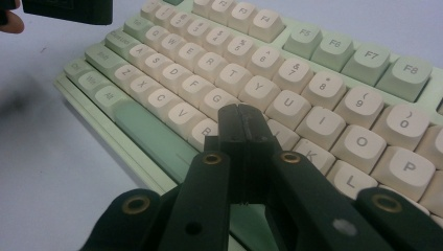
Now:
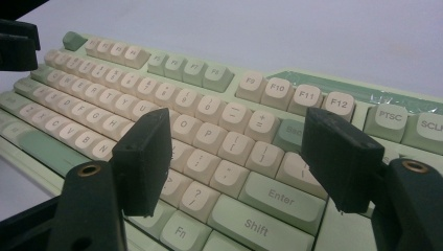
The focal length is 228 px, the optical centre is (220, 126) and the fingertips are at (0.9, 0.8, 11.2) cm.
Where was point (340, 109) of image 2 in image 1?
out of view
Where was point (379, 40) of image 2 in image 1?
out of view
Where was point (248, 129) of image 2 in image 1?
out of view
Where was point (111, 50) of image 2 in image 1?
[232, 11]
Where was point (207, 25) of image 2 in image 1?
out of view
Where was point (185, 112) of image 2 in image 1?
[359, 122]
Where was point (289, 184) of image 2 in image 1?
out of view
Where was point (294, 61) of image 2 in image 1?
out of view
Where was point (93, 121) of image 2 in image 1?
[214, 107]
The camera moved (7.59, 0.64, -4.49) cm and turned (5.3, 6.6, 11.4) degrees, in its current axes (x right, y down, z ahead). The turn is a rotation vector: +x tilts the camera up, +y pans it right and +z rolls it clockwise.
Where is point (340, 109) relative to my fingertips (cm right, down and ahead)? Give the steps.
Match in image 1: out of view, so can't triangulate
Depth by eye ~ 12.9 cm
Right of the camera = (x - centre x) * depth / focal length = (340 - 220) * 12.9 / 228 = 6.8 cm
Down from the camera = (y - centre y) * depth / focal length = (109 - 126) * 12.9 / 228 = -1.0 cm
From the fingertips = (right, down, depth) - fingertips = (6.8, -1.0, 12.9) - (0.9, 0.8, 11.2) = (5.9, -1.8, 1.7) cm
Is that point where the fingertips would close? no
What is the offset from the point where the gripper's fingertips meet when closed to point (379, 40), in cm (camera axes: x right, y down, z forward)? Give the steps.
Match in image 1: out of view, so can't triangulate
Depth by eye ~ 21.2 cm
Right of the camera ~ 15.0 cm
Down from the camera ~ -8.1 cm
From the fingertips = (right, down, depth) - fingertips = (15.0, -8.1, 21.2) - (0.9, 0.8, 11.2) = (14.1, -8.9, 10.0) cm
Is that point where the fingertips would close? no
